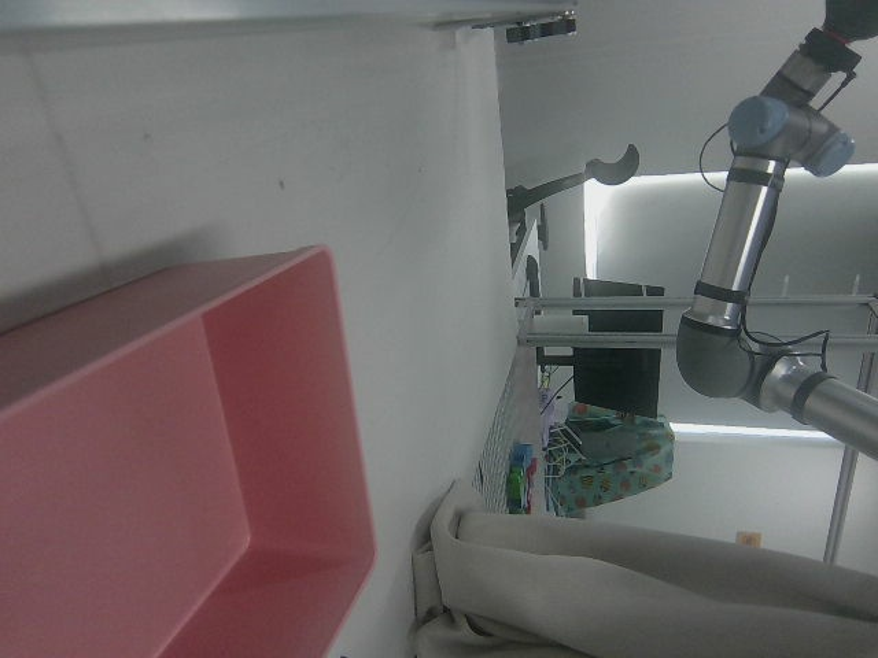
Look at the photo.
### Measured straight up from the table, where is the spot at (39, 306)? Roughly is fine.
0 in.

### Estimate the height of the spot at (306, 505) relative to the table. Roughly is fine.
2 in.

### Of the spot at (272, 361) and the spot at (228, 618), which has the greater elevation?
The spot at (272, 361).

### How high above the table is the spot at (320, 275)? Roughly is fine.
4 in.

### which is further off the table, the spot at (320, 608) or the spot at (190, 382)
The spot at (320, 608).

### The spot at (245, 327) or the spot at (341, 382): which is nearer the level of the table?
The spot at (245, 327).

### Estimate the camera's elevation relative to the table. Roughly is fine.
11 in.

